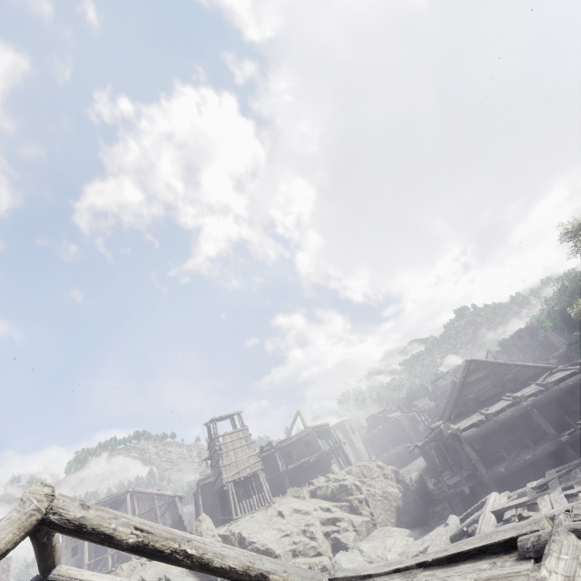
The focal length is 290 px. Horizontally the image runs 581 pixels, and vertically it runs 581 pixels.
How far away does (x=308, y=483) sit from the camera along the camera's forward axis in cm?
2508

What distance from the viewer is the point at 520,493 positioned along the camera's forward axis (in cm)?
1163

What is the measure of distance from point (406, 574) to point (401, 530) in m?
20.2

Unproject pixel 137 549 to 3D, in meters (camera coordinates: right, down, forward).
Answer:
(-2.45, 4.16, 4.66)

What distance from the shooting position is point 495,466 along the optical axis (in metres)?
18.3

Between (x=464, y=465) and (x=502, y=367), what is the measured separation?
7.94 metres

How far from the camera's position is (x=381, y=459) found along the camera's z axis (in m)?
48.5

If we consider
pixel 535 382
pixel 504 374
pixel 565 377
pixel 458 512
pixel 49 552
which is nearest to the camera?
pixel 49 552

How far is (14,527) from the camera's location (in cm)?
410

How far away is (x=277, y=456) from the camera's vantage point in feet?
105

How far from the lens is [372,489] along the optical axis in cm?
2300

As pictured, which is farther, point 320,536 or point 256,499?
point 256,499

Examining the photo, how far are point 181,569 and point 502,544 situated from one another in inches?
728

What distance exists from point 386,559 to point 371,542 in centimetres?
214

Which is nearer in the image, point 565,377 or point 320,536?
point 320,536

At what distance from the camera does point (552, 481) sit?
35.3 feet

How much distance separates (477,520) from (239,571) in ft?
35.2

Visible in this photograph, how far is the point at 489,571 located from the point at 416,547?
1557cm

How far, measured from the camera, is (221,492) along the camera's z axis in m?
26.8

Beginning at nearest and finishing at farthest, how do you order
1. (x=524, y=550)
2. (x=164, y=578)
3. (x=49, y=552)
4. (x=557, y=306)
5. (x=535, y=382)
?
(x=524, y=550), (x=49, y=552), (x=164, y=578), (x=535, y=382), (x=557, y=306)

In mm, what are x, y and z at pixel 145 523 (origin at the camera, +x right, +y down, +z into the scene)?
(-2436, 3917, 4887)

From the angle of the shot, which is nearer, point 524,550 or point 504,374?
point 524,550

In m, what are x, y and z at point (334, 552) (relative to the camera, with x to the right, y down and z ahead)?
(2.61, 15.52, 17.22)
